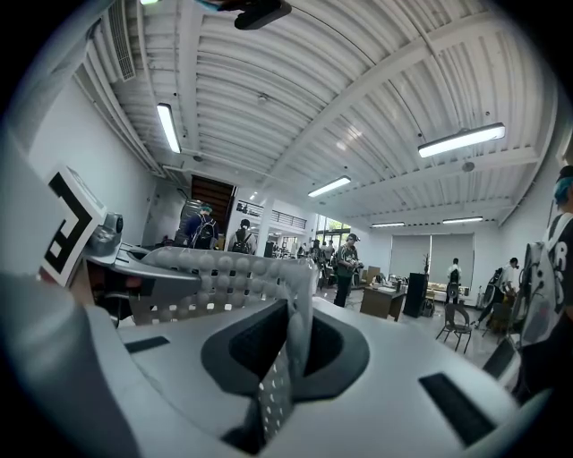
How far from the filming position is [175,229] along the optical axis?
4.08 m

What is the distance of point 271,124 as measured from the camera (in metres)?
1.68

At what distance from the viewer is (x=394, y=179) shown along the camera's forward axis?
2141mm

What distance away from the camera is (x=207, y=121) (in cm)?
161.5

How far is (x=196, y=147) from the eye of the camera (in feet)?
6.95

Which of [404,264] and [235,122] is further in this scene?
[404,264]

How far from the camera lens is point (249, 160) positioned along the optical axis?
2.63 meters

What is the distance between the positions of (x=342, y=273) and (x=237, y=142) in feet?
10.53

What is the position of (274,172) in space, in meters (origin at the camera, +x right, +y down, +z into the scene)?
(-0.296, -1.270, 2.703)

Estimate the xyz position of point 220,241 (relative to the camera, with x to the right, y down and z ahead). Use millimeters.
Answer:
(-1703, 223, 3183)

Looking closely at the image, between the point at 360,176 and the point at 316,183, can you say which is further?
the point at 316,183

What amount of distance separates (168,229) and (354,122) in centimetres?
592.7

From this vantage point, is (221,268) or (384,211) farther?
(384,211)

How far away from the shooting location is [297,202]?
4.04m

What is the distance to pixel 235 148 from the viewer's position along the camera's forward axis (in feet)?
7.57

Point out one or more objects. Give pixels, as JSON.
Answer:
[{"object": "mat", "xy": [295, 295]}]

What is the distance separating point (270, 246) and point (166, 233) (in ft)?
12.66

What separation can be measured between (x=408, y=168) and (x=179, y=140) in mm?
4340
